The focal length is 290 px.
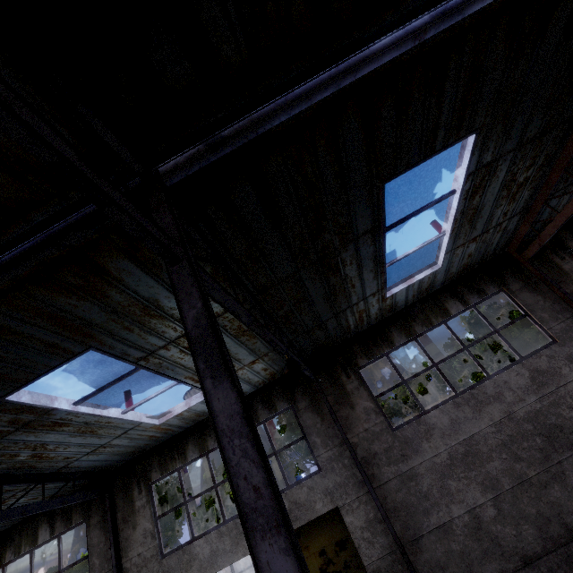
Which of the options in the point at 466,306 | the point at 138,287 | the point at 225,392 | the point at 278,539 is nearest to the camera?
the point at 278,539

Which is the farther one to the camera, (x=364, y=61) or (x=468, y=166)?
(x=468, y=166)

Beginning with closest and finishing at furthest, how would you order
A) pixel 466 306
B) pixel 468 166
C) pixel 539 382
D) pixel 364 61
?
pixel 364 61
pixel 468 166
pixel 539 382
pixel 466 306

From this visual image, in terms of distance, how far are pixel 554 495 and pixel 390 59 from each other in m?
10.3

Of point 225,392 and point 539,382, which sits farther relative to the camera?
point 539,382

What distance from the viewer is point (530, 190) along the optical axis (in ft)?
24.7

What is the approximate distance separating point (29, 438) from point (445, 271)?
39.4ft

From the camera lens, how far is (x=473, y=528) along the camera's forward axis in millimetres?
7250

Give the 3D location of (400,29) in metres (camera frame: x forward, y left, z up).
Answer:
(3.39, -1.35, 3.05)

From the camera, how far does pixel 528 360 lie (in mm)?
8453

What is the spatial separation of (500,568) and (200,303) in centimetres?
983

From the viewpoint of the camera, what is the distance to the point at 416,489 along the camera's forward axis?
786cm

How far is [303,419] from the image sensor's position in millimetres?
9312

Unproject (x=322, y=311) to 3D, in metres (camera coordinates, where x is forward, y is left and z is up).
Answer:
(7.82, -0.99, -0.67)

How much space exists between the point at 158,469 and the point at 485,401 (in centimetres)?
1068

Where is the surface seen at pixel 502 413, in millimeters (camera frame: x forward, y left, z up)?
(8078, -6096, -3572)

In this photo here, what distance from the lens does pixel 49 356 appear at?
16.5 ft

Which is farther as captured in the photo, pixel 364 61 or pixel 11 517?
pixel 11 517

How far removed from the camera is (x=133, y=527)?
9.22 meters

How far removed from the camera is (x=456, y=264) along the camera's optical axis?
911 cm

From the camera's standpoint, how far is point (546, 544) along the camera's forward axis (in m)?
6.82

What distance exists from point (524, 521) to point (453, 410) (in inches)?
107

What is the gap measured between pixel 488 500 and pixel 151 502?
32.9 feet
